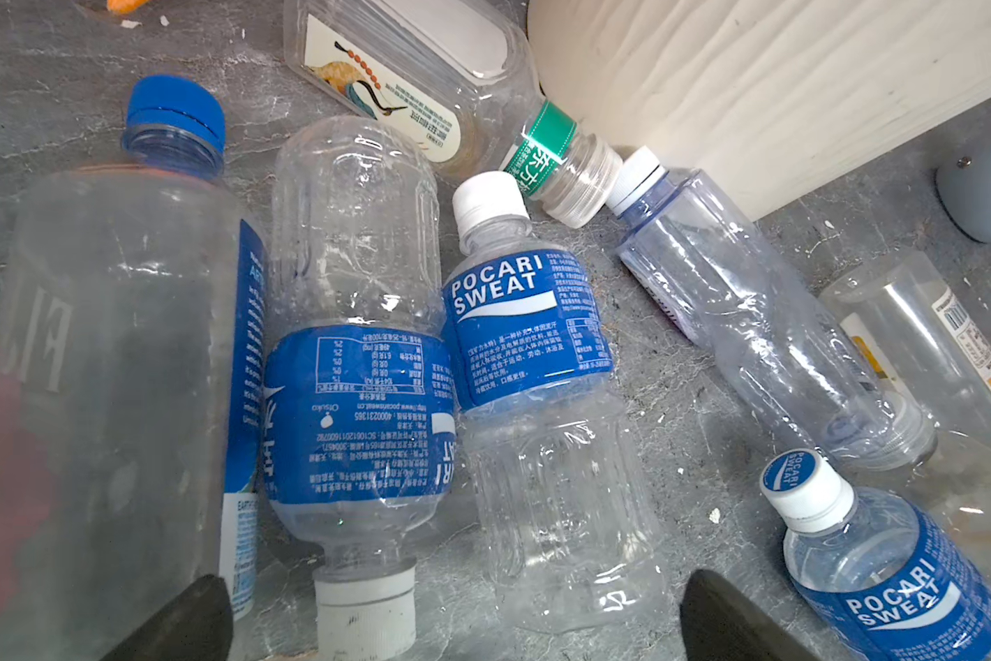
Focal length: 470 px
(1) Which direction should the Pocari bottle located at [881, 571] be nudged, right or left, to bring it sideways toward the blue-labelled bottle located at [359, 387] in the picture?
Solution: left
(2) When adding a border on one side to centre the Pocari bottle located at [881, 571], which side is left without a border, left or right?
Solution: left
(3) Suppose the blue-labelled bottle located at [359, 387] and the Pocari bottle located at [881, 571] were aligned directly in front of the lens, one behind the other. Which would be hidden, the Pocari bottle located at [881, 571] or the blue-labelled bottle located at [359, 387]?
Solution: the Pocari bottle
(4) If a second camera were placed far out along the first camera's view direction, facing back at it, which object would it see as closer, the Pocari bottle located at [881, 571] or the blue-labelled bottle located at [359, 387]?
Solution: the Pocari bottle
